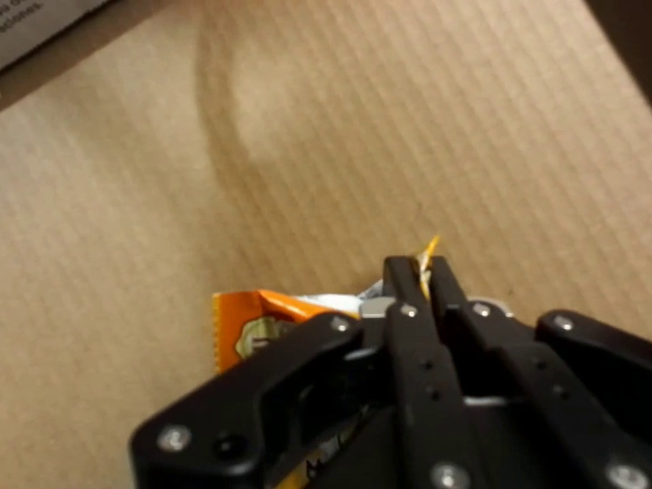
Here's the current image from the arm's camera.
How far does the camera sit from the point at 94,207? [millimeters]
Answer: approximately 194 millimeters
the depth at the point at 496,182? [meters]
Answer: approximately 0.177 meters
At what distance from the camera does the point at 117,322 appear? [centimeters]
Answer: approximately 19.2 centimeters
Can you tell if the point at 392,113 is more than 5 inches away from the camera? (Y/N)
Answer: Y
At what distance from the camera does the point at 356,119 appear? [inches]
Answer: approximately 7.2 inches
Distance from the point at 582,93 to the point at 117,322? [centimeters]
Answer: approximately 19.0 centimeters
